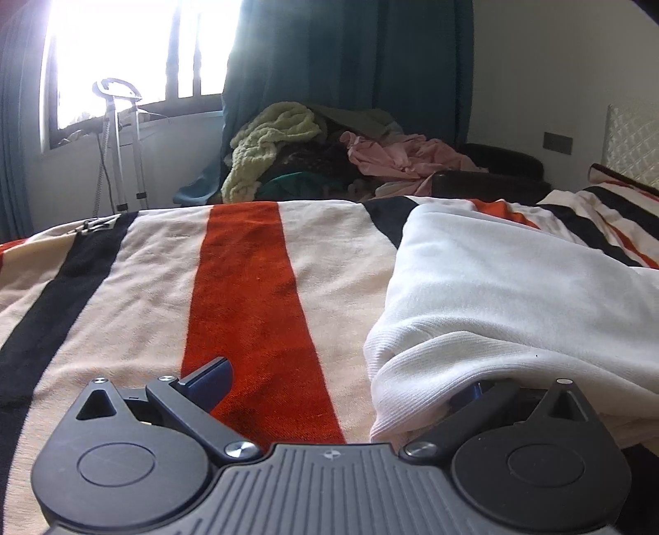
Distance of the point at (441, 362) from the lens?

roughly 12.1 cm

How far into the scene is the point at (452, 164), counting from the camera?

roughly 112.5 cm

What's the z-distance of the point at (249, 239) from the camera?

roughly 32.8 cm

